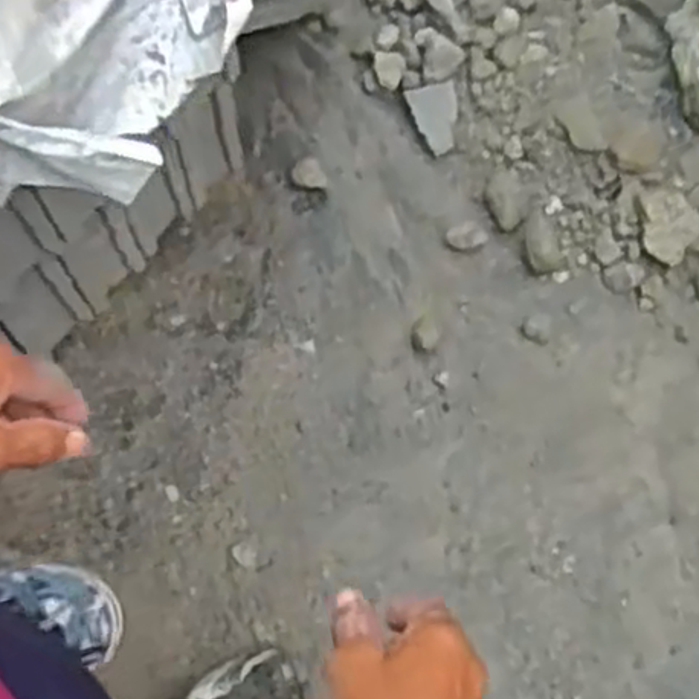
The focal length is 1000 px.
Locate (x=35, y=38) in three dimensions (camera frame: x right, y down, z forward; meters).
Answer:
(-0.223, -0.218, 0.778)

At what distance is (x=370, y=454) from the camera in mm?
1388

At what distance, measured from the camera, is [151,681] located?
128.9 centimetres

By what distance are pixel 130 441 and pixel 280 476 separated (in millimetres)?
216

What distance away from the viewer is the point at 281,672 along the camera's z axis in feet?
4.150

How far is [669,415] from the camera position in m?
1.394

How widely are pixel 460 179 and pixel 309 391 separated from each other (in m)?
0.397

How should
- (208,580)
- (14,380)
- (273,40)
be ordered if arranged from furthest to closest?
(273,40), (208,580), (14,380)

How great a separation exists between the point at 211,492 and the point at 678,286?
2.411 feet

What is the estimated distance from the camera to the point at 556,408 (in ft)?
4.609

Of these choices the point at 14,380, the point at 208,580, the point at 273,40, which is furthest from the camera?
the point at 273,40

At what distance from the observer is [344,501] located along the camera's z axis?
1.362 meters

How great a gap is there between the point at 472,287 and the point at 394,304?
0.384ft

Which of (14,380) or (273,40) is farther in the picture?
(273,40)

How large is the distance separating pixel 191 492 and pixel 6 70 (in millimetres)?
753

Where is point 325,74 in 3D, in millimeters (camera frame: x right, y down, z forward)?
(-31, -416, 1623)

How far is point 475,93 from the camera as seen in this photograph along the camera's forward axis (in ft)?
5.143

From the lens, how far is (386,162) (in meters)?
1.544

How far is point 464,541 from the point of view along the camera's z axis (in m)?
1.340

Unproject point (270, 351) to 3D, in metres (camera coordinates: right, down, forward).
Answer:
(-0.109, 0.009, 1.449)

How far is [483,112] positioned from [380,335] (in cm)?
38.3
